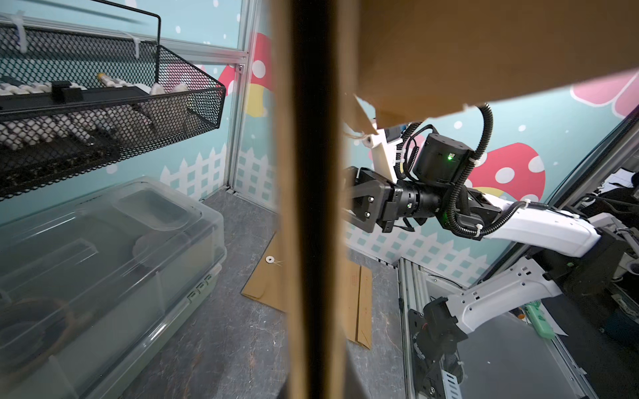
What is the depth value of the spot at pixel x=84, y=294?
262 mm.
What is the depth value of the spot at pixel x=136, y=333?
313 mm.
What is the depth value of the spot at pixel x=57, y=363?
224 mm.
